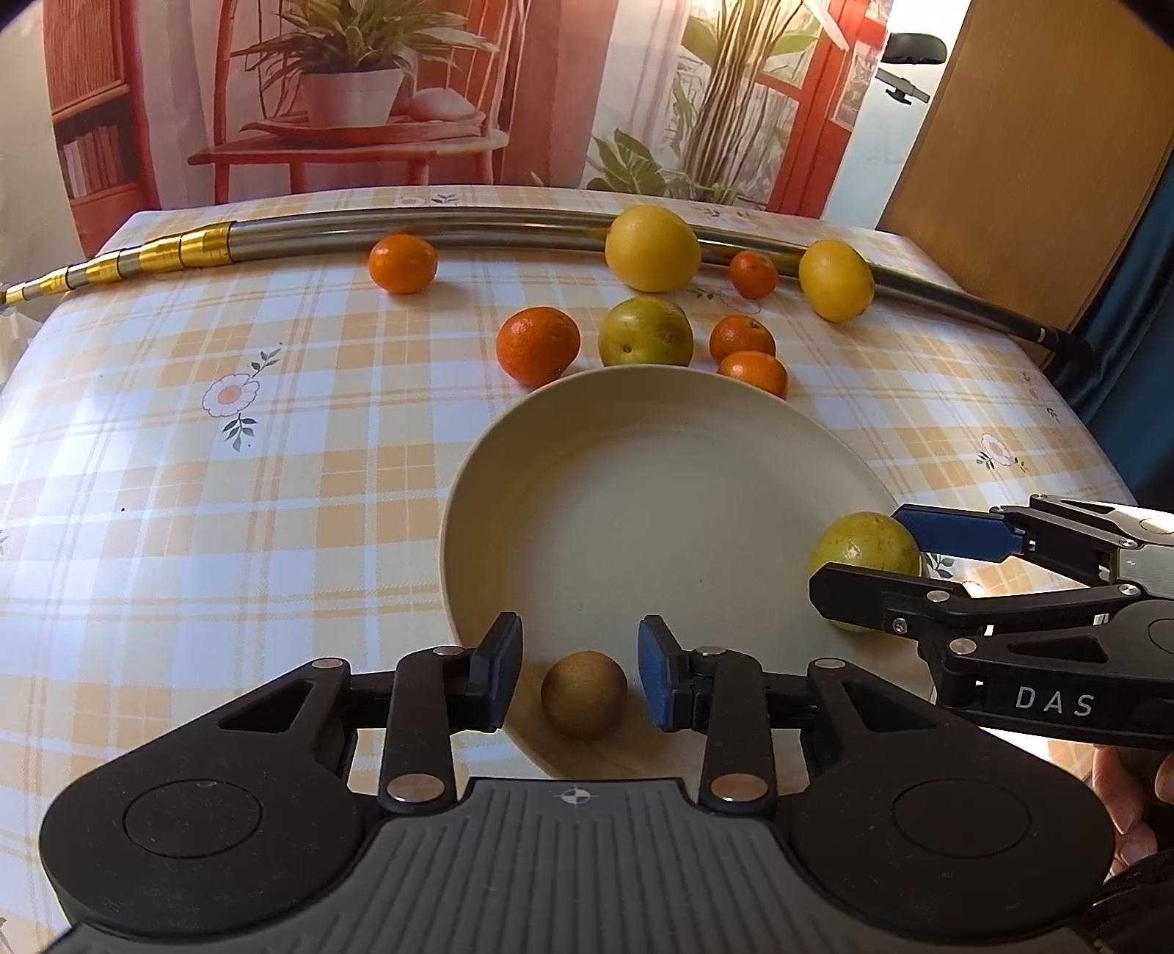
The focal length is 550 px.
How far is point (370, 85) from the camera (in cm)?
52.1
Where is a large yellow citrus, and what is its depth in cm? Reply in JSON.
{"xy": [650, 249], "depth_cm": 30.1}
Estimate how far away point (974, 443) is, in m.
0.31
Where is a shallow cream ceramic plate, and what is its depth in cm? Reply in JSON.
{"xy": [625, 494], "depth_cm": 22.3}
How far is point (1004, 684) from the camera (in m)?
0.09
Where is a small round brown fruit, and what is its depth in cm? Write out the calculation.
Location: (585, 687)
Endpoints: (542, 687), (625, 703)
Apparent size = √((625 − 542)² + (703 − 687)²) = 85 px
Actual size ≈ 2.5 cm
Depth = focal length × actual size / apparent size = 550 × 2.5 / 85 = 16.2 cm
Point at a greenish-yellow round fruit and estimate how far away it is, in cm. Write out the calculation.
Location: (646, 329)
Endpoints: (599, 330), (692, 330)
Apparent size = 692 − 599 = 93 px
Actual size ≈ 4.4 cm
Depth = focal length × actual size / apparent size = 550 × 4.4 / 93 = 26.0 cm
